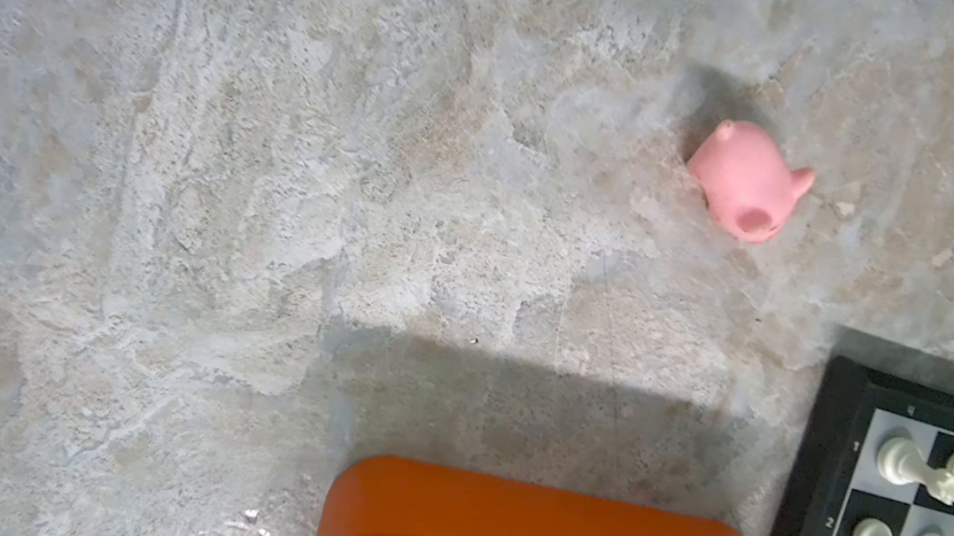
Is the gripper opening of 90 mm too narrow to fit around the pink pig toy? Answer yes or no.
No
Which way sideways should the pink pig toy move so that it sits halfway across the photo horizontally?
Left
